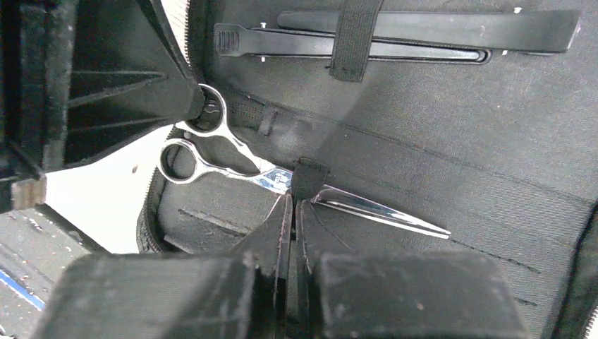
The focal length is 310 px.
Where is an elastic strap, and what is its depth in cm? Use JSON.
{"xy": [310, 176], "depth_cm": 15.2}
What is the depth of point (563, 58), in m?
0.13
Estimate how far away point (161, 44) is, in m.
0.11
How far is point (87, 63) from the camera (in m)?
0.09
